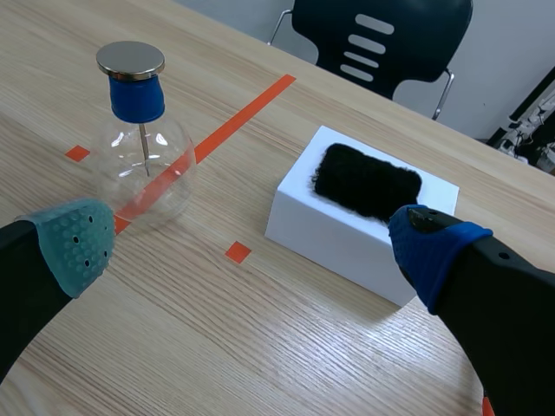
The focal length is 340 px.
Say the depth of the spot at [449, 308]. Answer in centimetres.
8.7 cm
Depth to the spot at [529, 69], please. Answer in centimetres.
134.5 cm
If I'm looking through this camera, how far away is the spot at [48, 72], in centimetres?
44.9 cm
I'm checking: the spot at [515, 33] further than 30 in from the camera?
yep
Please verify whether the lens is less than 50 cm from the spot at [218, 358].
yep
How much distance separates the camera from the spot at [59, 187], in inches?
13.6 in
